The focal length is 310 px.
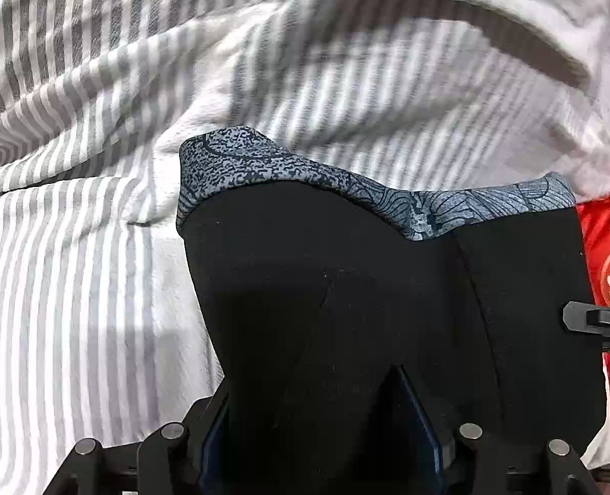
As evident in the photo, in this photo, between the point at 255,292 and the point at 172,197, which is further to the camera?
the point at 172,197

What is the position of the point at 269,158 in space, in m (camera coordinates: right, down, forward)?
(-0.017, -0.042, 0.142)

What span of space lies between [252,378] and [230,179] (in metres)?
0.09

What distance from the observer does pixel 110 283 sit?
0.590 feet

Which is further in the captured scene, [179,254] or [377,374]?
[179,254]

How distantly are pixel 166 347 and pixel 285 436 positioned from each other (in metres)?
0.12

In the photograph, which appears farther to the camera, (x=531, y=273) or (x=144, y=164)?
(x=144, y=164)

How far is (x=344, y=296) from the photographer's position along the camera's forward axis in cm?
11.7

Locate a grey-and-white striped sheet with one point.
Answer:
[41, 272]

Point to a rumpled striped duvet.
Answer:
(370,44)

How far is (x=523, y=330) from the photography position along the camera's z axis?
123 millimetres

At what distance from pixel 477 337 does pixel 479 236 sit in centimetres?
5.6

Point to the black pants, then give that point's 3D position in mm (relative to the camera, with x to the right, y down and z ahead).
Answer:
(370, 298), at (26, 20, 120)

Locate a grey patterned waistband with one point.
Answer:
(269, 171)

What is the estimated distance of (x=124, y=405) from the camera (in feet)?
0.49

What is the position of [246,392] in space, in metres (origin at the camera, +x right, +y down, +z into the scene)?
(-0.020, 0.047, 0.093)

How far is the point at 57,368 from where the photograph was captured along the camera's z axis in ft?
0.45

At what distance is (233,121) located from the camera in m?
0.18

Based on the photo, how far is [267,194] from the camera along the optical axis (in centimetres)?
13.2

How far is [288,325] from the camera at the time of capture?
106mm
